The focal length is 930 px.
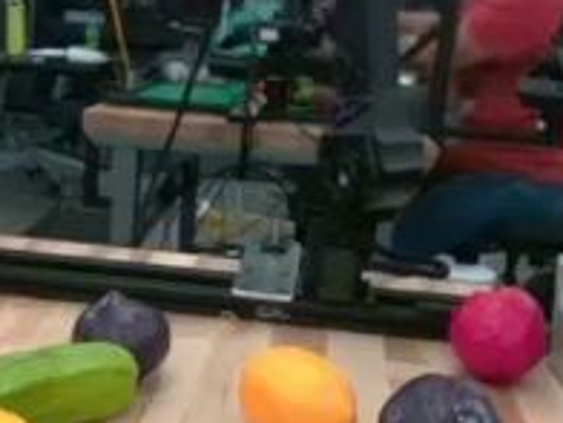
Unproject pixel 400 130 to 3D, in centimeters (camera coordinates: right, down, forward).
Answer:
(8.9, -5.9, 74.4)

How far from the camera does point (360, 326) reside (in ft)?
2.524

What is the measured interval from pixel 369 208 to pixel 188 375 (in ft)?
0.712

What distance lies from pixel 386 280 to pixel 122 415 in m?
0.364

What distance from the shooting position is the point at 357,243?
77.2cm

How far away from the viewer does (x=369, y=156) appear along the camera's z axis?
724mm

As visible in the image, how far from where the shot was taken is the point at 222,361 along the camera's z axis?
672 millimetres

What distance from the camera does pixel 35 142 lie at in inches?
165.89

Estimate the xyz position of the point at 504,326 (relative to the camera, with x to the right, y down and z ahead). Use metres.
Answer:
(0.156, 0.083, 0.676)

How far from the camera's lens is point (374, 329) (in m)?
0.769

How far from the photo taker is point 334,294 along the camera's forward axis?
779 millimetres

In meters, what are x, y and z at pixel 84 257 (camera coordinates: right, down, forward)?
(-0.182, 0.043, 0.844)

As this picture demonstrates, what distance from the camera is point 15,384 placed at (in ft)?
1.658

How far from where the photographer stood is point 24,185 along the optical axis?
433.2 cm
